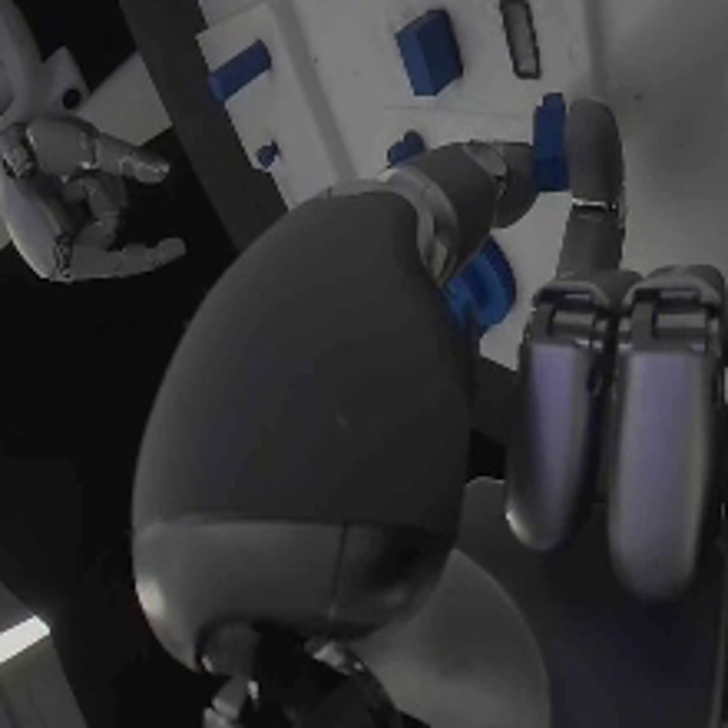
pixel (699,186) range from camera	4.5 inches
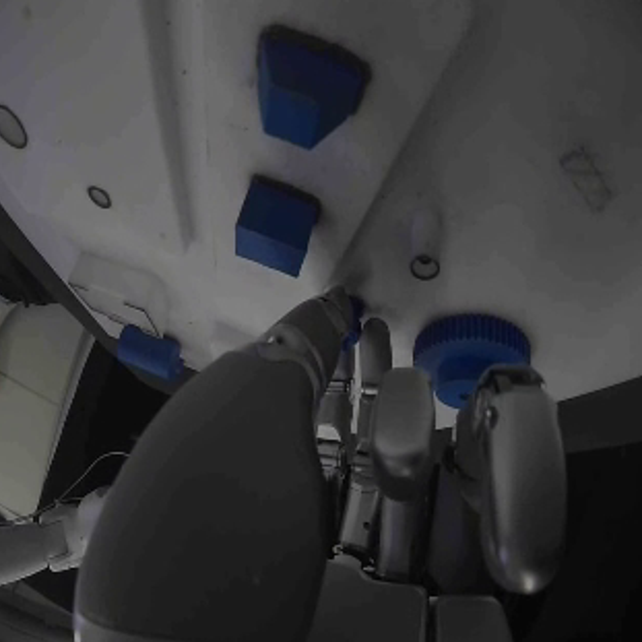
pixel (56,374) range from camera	49.7 inches
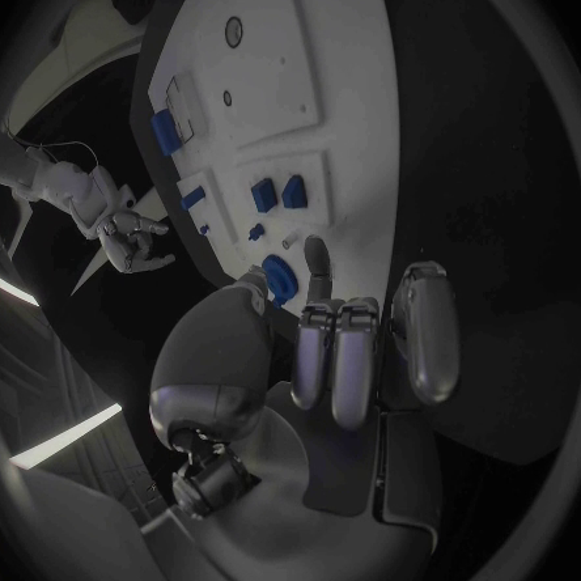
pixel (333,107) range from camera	3.6 inches
